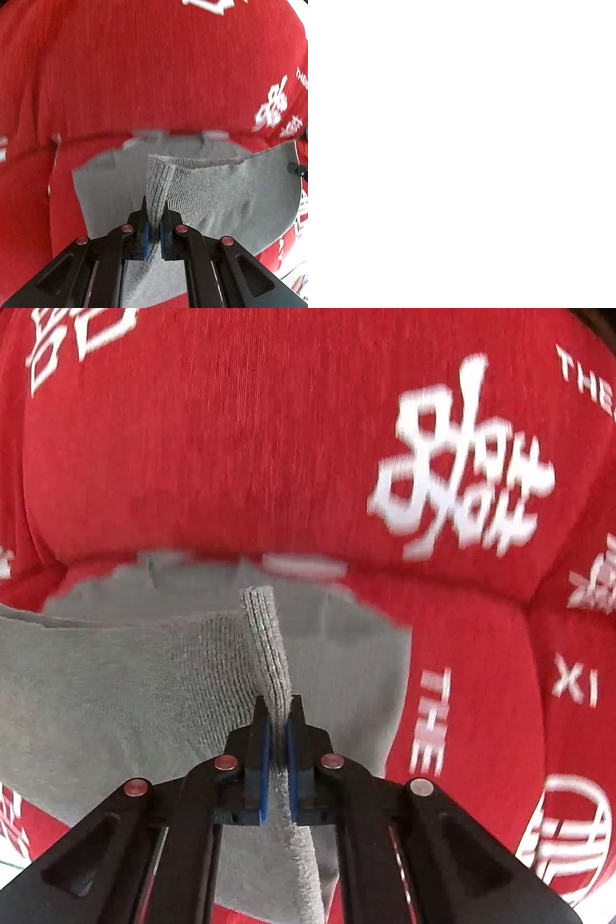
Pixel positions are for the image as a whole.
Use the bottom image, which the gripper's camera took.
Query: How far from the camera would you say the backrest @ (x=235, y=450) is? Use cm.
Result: 21.5
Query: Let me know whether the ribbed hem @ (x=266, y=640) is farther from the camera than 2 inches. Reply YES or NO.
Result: YES
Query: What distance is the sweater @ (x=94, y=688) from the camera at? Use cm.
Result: 14.4
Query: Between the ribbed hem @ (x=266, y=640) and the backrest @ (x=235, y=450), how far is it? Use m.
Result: 0.192
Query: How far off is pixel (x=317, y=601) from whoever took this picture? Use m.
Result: 0.314
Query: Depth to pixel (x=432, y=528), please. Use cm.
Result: 25.8
